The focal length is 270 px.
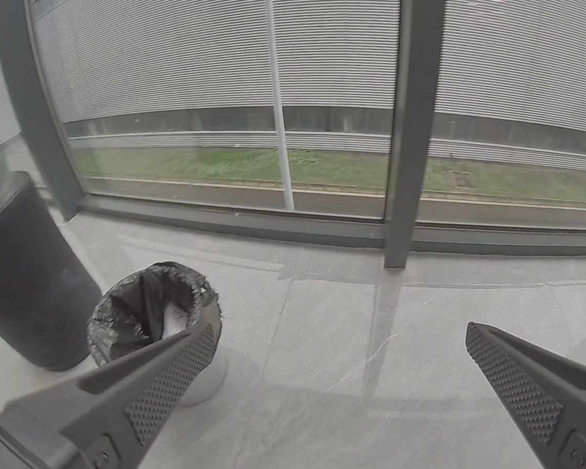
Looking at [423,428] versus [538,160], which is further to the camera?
[538,160]

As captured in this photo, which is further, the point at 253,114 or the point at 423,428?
the point at 253,114

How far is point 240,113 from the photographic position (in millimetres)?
743

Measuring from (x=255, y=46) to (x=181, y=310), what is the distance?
0.66m

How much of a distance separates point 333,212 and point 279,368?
502 mm

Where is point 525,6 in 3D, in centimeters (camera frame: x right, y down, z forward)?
(53.2, -52.1, 34.0)

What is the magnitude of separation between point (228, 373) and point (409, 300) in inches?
19.19

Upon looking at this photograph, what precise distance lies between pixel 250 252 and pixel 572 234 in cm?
114.2

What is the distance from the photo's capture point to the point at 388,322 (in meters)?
0.65

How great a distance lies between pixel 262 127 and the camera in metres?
0.75

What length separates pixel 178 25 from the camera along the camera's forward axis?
605 millimetres

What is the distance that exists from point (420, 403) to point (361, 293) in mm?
316

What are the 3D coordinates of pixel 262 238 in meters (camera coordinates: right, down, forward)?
(-0.106, 0.016, 0.933)

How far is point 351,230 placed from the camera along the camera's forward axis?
0.85 metres

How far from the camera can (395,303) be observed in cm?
68.2

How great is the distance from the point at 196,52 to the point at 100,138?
0.62 metres

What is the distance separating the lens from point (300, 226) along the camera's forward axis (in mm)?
893

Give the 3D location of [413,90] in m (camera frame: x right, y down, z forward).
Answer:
(0.224, -0.270, 0.430)

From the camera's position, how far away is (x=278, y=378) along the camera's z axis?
587 mm

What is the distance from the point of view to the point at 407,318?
64.3cm
